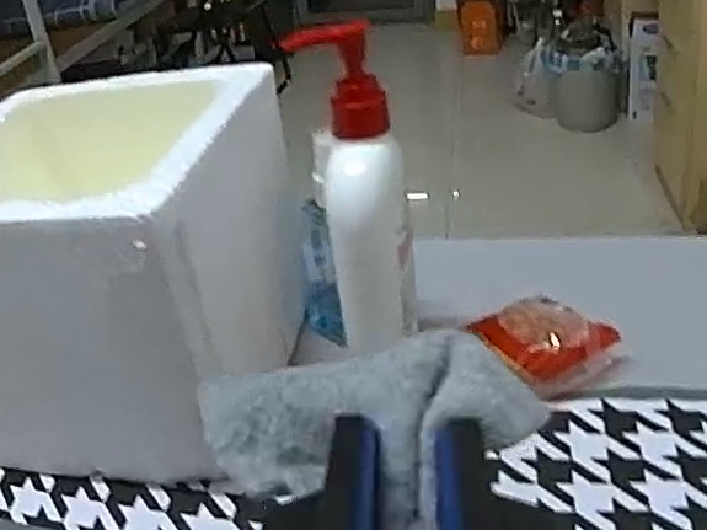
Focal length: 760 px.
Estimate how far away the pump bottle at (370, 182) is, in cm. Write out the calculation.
True size ≈ 4.1 cm
Edge pixels: (318, 193), (404, 176)
Size in pixels = √((404 - 318)² + (193 - 176)²) = 88 px
Depth = focal length · true size / size in pixels = 760 · 4.1 / 88 = 35.4 cm
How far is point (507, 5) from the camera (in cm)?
355.2
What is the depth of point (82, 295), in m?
0.291
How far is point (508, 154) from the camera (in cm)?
243.8
